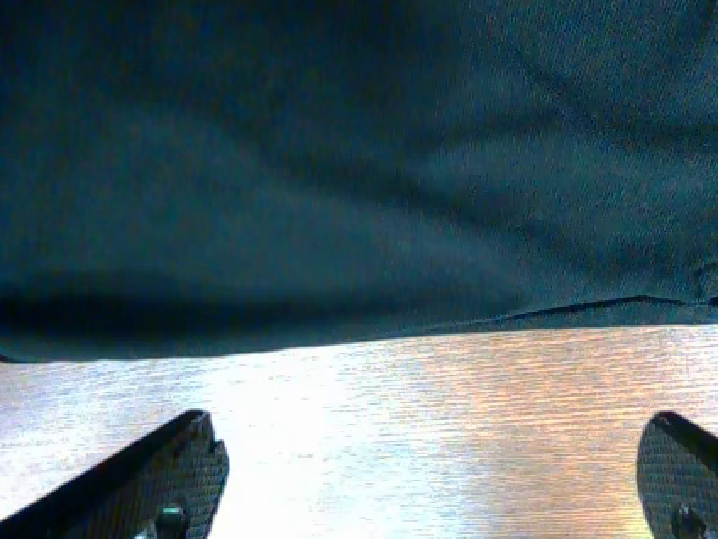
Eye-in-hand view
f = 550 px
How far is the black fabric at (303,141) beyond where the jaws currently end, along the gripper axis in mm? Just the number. 95
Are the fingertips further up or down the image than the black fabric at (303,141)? down
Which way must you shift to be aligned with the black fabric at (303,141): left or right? left
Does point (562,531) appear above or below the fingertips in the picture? below
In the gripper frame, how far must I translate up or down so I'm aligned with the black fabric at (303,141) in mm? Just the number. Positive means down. -28
